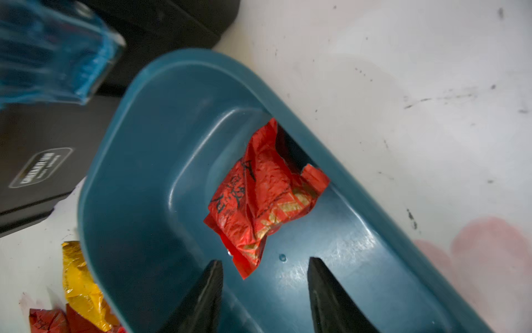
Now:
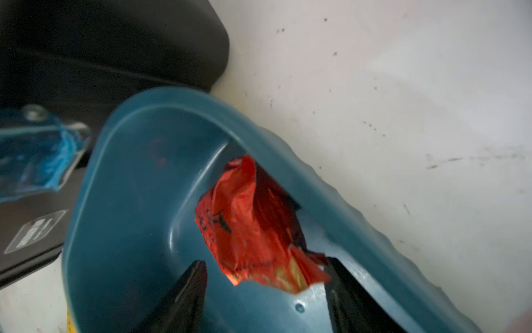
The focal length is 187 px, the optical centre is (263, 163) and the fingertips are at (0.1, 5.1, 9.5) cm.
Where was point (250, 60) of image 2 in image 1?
[259, 11]
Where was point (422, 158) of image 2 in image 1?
[400, 99]
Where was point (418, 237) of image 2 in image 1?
[394, 168]
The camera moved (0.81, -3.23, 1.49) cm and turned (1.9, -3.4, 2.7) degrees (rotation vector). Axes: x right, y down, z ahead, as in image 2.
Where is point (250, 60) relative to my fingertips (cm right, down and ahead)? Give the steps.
In image 1: (259, 11)
Lens distortion: small, but non-square pixels can throw off triangulation
Depth ≈ 11.3 cm
Right of the camera ≈ -0.8 cm
Down from the camera ≈ -5.8 cm
From the fingertips = (right, down, depth) - fingertips = (-0.8, -5.8, 11.3) - (0.1, 5.1, 9.5) = (-0.9, -10.9, 1.8) cm
If I closed now, would that point be between the fingertips? no
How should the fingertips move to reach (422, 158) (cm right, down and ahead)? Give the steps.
In image 1: (400, 99)
Lens distortion: small, but non-square pixels can throw off triangulation
Depth ≈ 8.9 cm
Right of the camera = (x - centre x) · depth / focal length = (422 - 263) · 8.9 / 187 = 7.6 cm
Down from the camera = (y - centre y) · depth / focal length = (158 - 163) · 8.9 / 187 = -0.2 cm
From the fingertips = (right, down, depth) - fingertips = (7.6, -0.2, 8.9) - (0.1, 5.1, 9.5) = (7.5, -5.3, -0.6) cm
If I closed now, would that point be between the fingertips? no
